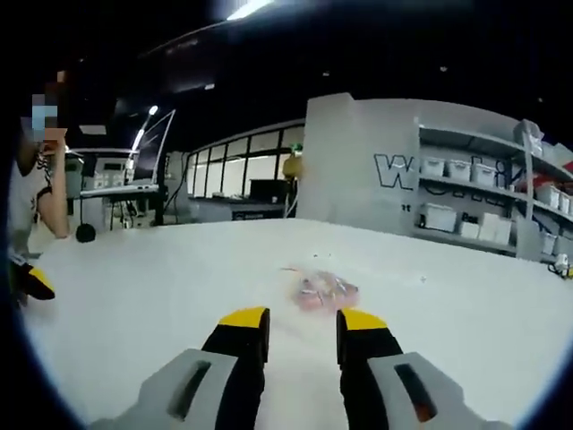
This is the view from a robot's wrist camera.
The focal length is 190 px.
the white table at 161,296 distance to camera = 0.173 m
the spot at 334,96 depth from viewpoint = 2.490 m
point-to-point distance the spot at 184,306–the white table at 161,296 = 0.040 m
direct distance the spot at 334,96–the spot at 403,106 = 1.096 m
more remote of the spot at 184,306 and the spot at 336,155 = the spot at 336,155
